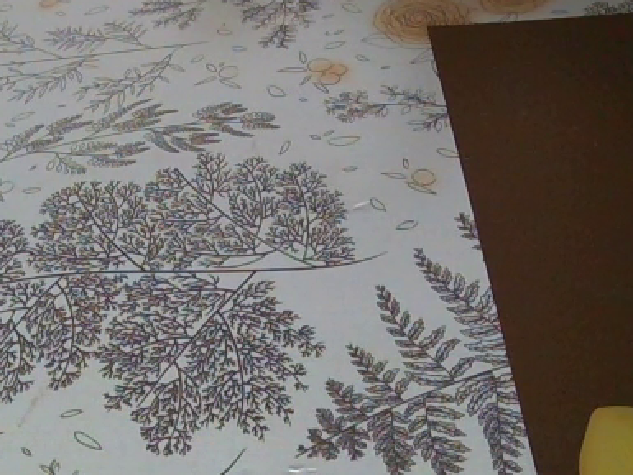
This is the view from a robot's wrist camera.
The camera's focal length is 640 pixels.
Point (303, 275) closer than 10 cm to the lens? Answer yes or no. Answer: No.
The sheet seen at (614, 245) closer than 10 cm to the lens? Answer yes or no. Answer: No.
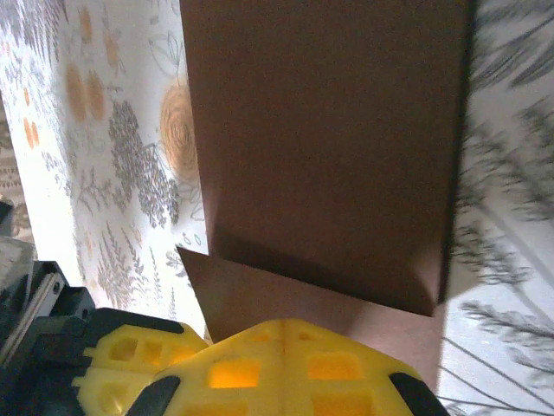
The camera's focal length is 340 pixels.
Point (190, 291) closer than 40 cm to the lens? Answer yes or no. Answer: Yes.
The sheet seen at (320, 139) closer than 17 cm to the lens? Answer yes or no. Answer: Yes.
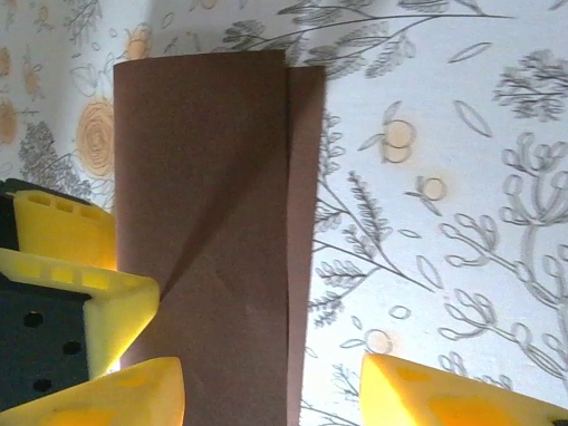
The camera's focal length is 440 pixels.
The paper seen at (209, 167) closer than 7 cm to the lens? Answer yes or no. Answer: No.
Point (510, 166) closer than 20 cm to the lens? Answer yes or no. Answer: Yes.
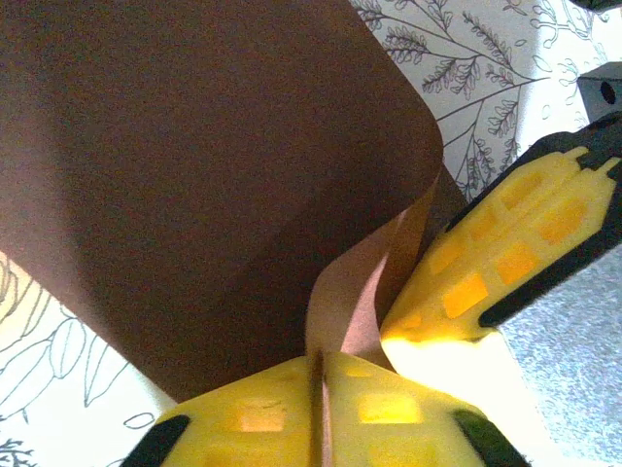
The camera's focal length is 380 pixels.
The sheet seen at (194, 165) closer than 5 cm to the lens? Answer yes or no. Answer: No.
Point (182, 427) closer than 4 cm to the lens? Answer yes or no. Answer: No.
